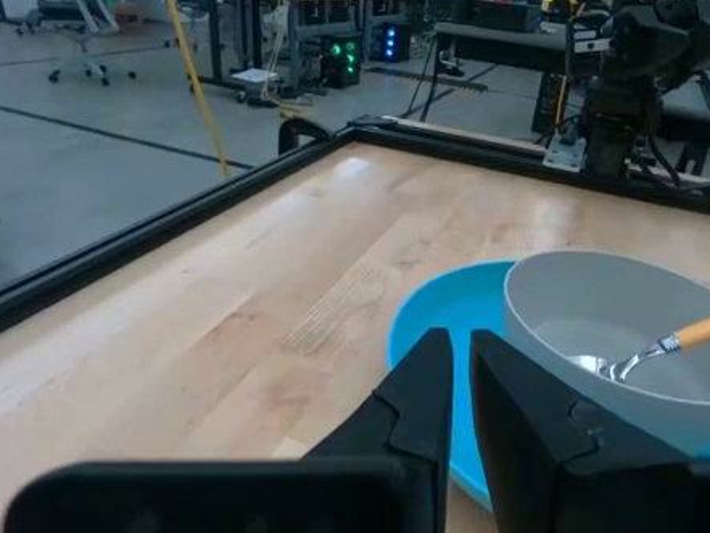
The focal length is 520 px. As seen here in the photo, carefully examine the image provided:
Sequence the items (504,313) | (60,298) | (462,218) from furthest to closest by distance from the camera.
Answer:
(462,218), (60,298), (504,313)

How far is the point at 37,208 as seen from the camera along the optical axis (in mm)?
2491

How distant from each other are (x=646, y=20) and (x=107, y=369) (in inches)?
20.28

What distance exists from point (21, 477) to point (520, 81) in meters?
5.39

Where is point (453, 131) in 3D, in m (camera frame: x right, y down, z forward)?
(0.157, -0.215, 0.815)

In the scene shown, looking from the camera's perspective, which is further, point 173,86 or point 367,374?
point 173,86

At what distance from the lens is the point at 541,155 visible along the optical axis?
0.73m

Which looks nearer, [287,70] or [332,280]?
[332,280]

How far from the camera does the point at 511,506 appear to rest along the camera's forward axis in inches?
2.99

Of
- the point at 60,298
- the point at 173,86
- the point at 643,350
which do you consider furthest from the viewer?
the point at 173,86

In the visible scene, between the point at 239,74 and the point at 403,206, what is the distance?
4.33m

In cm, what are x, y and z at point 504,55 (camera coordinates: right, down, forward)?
(30.7, -43.3, 103.7)

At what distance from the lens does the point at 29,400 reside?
310 millimetres

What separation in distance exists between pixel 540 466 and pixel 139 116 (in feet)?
13.66

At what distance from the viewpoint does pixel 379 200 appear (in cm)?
58.6

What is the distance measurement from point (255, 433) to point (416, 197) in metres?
0.38

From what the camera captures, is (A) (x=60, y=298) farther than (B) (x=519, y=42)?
No

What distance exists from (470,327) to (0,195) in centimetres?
282.2

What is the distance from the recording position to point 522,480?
0.07m

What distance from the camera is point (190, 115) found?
12.872 feet

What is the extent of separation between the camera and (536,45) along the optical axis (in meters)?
0.98

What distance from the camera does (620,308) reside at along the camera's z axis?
35.1cm

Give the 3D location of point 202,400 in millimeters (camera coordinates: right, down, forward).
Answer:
(-87, 77, 313)
